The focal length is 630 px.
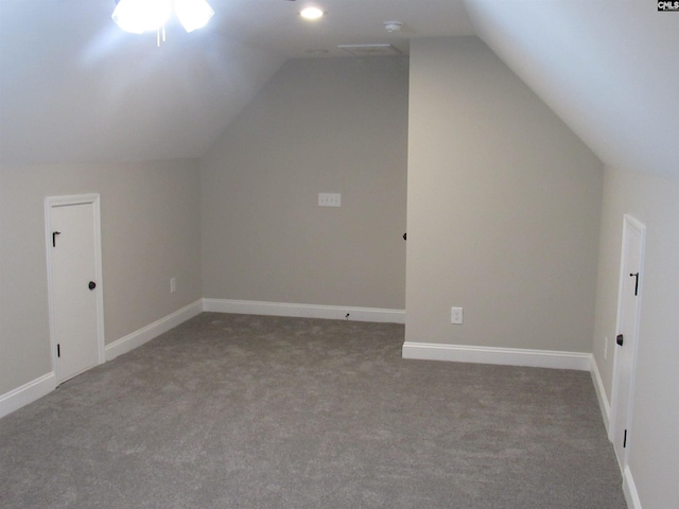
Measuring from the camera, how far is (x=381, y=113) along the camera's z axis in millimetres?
5699

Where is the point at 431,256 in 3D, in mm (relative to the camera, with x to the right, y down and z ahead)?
(693, 12, 4738)

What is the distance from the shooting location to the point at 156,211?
5375mm

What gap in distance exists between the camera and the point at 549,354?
466 cm

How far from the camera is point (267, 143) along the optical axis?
598cm

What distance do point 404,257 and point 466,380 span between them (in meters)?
1.69

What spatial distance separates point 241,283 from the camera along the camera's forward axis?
6.21m

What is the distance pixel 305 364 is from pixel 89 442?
1.72 meters

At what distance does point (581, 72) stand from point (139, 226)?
3.79 meters

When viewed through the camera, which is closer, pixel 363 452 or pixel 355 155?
pixel 363 452

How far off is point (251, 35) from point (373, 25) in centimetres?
92

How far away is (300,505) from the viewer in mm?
2838

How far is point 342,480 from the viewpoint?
9.99 feet

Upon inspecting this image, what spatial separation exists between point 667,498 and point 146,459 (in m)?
2.39

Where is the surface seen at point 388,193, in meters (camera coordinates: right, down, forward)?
(0.45, -0.56, 5.77)

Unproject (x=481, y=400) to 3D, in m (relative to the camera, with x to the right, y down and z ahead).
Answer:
(0.91, 0.94, 4.05)

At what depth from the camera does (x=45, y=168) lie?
13.1ft

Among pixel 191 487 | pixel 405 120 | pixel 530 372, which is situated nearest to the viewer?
pixel 191 487

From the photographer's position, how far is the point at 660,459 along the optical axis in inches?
91.1

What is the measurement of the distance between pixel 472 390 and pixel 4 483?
277 cm

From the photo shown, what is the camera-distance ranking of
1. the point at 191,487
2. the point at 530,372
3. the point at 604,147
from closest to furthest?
the point at 191,487 → the point at 604,147 → the point at 530,372

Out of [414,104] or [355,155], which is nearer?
[414,104]

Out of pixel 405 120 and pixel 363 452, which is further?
pixel 405 120
